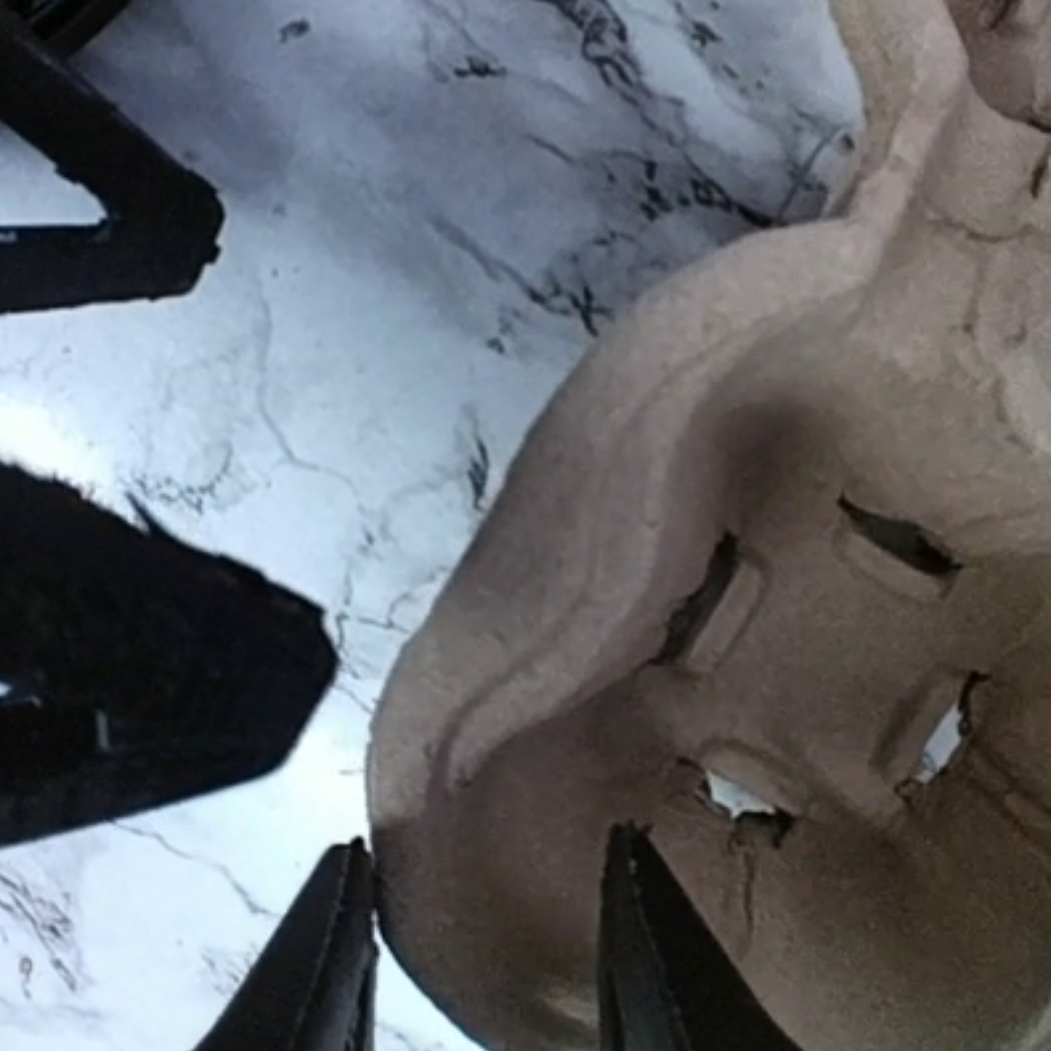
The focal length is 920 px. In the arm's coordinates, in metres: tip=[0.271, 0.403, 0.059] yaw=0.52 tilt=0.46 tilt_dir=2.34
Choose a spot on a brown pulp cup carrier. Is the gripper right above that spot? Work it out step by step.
Brown pulp cup carrier: pixel (985, 439)
Going straight down, the gripper lands at: (487, 881)
Error right in the picture ≈ 0.055 m
Error up in the picture ≈ 0.049 m
Picture right, in the arm's axes = (cos(yaw), sin(yaw)) = (cos(0.52), sin(0.52)) = (0.868, 0.497)
Picture up, in the arm's axes = (-sin(yaw), cos(yaw)) = (-0.497, 0.868)
Move = error right × picture right + error up × picture up = 0.055 × (0.868, 0.497) + 0.049 × (-0.497, 0.868) = (0.023, 0.070) m
Target = tip + move = (0.271, 0.403) + (0.023, 0.070) = (0.294, 0.473) m
Length of the move = √(0.023² + 0.070²) = 0.074 m
Lined up (within 0.02 m)? 0.074 ≥ 0.02, so no
